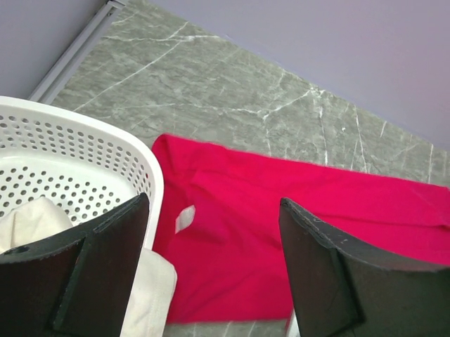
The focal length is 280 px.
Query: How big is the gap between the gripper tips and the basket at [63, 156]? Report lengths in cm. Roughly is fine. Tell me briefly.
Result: Around 29 centimetres, I'd say.
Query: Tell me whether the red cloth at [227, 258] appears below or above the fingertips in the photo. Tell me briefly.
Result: The red cloth at [227, 258] appears below the fingertips in the photo.
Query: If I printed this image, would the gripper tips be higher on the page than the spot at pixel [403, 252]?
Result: Yes.
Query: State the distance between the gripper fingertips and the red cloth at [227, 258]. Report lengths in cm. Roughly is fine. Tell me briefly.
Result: Roughly 26 centimetres.
